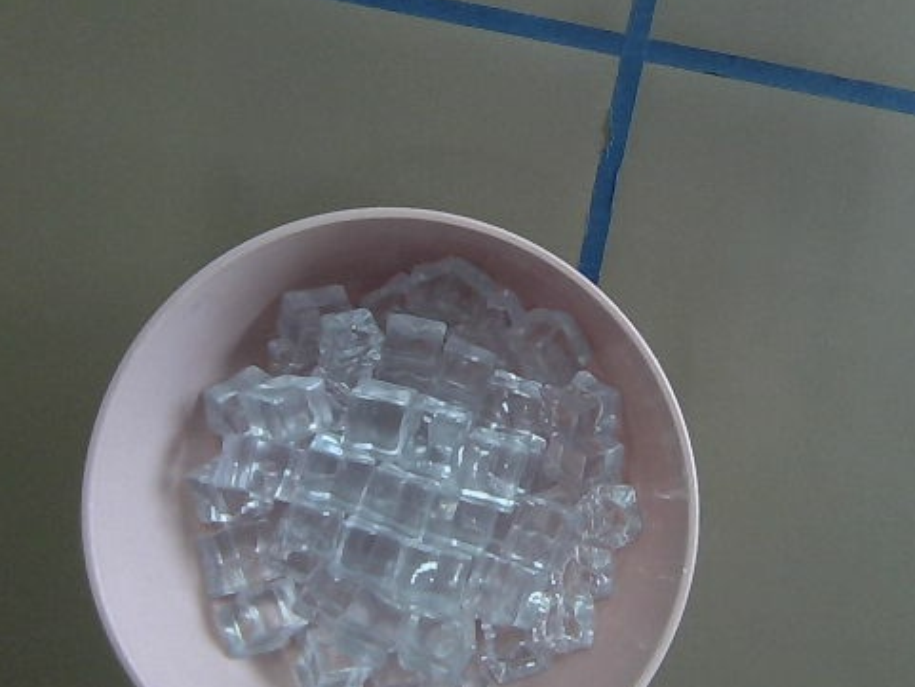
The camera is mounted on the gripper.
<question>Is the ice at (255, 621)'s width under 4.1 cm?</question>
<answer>Yep</answer>
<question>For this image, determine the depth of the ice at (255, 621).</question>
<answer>Roughly 33.5 cm.</answer>
